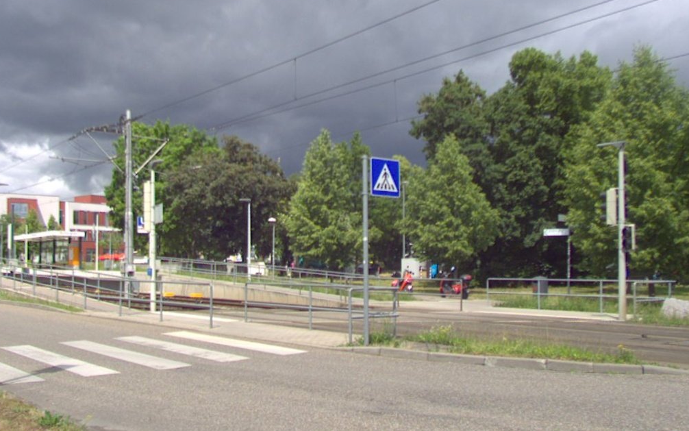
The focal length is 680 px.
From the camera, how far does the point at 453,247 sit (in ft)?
103

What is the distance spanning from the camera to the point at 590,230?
26970mm

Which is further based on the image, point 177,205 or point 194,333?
point 177,205

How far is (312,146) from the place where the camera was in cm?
4048

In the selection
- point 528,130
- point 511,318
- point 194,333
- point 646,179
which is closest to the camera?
point 194,333

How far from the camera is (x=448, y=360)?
370 inches

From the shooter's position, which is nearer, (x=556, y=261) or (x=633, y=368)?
(x=633, y=368)

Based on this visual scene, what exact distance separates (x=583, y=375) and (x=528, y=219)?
1176 inches

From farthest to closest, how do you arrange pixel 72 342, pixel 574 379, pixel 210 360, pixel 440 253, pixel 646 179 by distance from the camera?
pixel 440 253, pixel 646 179, pixel 72 342, pixel 210 360, pixel 574 379

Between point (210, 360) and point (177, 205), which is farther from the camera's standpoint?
point (177, 205)

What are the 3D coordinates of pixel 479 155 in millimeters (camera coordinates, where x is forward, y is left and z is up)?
(37158, -6954, 2990)

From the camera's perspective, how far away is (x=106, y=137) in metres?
28.9

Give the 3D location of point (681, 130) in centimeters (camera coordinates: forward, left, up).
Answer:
(2685, -1219, 295)

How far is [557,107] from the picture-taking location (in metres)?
38.9

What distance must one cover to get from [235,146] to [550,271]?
21.7 m

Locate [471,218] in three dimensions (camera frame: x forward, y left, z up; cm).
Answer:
(3722, -658, -20)

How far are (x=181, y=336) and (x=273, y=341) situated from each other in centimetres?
213

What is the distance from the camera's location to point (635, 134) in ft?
88.1

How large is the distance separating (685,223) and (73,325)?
20084mm

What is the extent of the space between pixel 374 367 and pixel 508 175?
2953cm

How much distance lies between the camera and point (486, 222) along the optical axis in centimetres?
3210

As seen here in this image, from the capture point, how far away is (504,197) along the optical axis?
1463 inches

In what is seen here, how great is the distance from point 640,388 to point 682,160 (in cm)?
2168
